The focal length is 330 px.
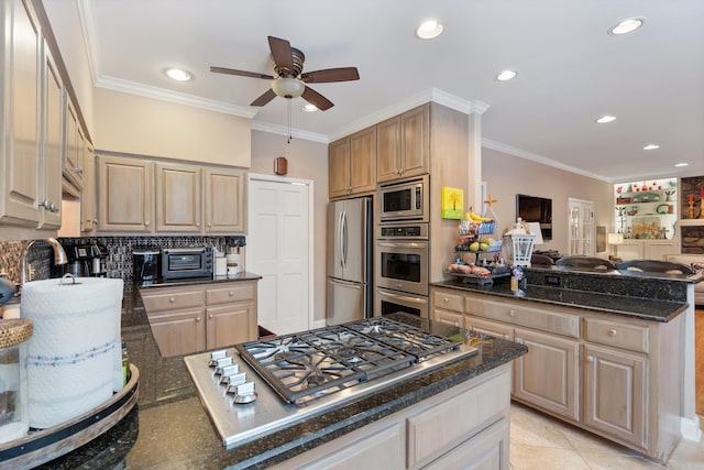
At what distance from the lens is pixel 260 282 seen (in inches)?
157

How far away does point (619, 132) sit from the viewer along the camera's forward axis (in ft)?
14.1

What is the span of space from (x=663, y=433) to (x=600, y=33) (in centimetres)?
248

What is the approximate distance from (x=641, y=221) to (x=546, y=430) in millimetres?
7838

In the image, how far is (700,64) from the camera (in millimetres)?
2535

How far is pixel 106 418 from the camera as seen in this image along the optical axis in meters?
0.73

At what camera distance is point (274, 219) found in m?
4.08

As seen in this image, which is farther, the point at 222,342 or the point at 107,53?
the point at 222,342

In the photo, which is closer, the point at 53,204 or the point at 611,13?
the point at 53,204

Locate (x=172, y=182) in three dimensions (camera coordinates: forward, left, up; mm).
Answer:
(3119, 1688, 496)

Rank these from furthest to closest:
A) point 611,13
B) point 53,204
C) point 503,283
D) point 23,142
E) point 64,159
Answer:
point 503,283 → point 611,13 → point 64,159 → point 53,204 → point 23,142

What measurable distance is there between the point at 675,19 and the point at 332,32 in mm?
2076

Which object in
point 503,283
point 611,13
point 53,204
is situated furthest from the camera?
point 503,283

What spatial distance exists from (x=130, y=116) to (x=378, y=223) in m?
2.51

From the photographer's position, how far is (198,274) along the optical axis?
3.22m

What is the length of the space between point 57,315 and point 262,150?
3510 millimetres

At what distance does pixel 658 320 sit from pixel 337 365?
190cm

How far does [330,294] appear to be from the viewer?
14.2 feet

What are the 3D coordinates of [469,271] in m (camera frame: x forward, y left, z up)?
(2.94, -1.04, -0.32)

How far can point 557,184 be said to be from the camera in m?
6.00

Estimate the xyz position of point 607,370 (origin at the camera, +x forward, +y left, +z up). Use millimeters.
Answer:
(2039, -1569, -830)

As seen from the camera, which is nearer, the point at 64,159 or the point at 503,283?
the point at 64,159

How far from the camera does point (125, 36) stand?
86.0 inches
